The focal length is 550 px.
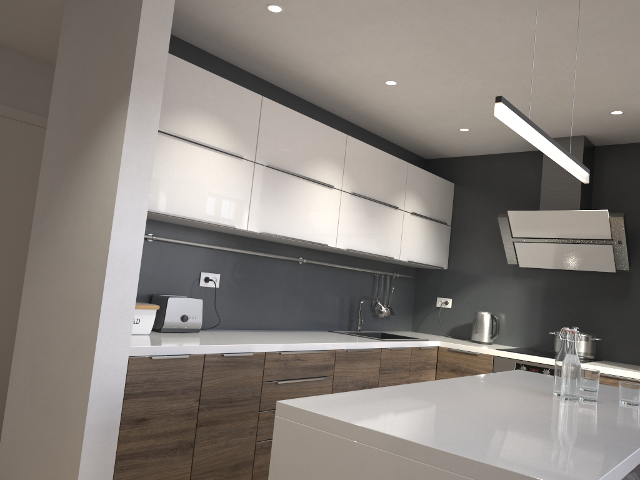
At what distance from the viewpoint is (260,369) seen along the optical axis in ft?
9.45

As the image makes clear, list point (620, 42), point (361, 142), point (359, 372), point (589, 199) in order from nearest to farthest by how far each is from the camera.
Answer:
point (620, 42), point (359, 372), point (361, 142), point (589, 199)

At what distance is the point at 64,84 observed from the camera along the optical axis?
106 inches

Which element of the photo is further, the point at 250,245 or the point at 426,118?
the point at 426,118

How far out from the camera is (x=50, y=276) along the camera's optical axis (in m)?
2.52

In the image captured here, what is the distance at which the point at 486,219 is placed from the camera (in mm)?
4864

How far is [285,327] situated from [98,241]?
1.84 m

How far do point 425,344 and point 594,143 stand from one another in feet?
6.69

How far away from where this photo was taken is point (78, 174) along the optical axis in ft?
8.11

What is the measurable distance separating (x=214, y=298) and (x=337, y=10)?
1794mm

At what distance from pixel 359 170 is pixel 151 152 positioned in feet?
6.22

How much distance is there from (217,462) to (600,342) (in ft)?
9.88

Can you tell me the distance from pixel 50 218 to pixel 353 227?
6.59ft

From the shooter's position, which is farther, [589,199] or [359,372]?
[589,199]

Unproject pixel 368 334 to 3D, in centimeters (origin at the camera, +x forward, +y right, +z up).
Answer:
(442, 39, -76)

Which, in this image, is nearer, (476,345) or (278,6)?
(278,6)

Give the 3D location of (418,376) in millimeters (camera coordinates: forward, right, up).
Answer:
(4126, 733, -1017)

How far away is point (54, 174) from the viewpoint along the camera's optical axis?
2632mm

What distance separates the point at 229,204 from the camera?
306 centimetres

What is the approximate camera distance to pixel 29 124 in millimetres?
3690

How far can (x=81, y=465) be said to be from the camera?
7.07ft

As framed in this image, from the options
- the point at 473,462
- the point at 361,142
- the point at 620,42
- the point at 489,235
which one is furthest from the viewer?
the point at 489,235

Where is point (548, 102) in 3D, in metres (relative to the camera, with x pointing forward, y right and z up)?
(3.56, 1.47, 0.88)
